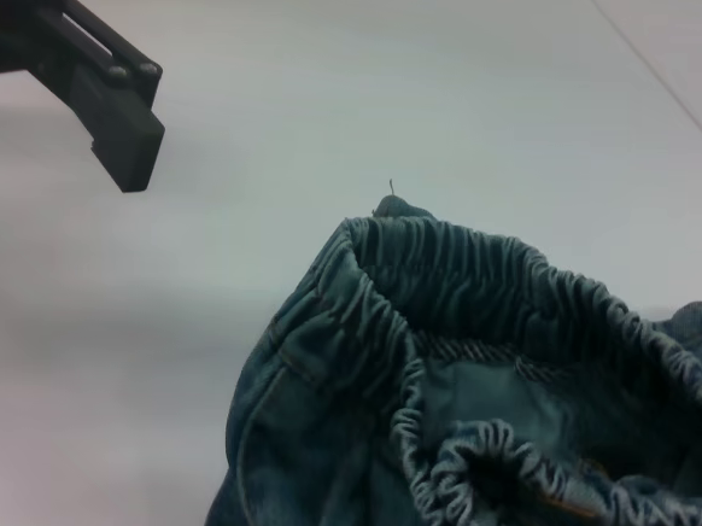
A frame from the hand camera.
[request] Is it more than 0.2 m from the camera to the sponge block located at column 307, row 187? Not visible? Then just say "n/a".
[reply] n/a
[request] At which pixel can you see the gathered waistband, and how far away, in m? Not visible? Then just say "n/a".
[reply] column 492, row 326, 0.272 m
